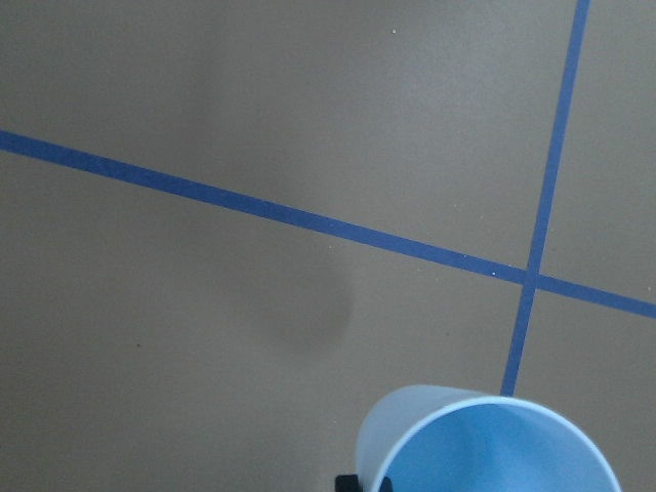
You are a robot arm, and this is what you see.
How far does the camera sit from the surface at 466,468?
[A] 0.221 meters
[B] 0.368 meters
[A] 0.221 meters
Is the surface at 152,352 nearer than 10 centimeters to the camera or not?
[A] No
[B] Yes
[A] No
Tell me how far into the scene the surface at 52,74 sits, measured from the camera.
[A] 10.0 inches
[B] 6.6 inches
[A] 10.0 inches
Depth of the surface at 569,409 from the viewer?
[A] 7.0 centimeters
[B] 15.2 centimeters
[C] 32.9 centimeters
[C] 32.9 centimeters
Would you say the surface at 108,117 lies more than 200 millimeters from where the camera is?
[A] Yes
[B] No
[A] Yes
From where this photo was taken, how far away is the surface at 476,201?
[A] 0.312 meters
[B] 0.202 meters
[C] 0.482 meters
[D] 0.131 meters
[A] 0.312 meters
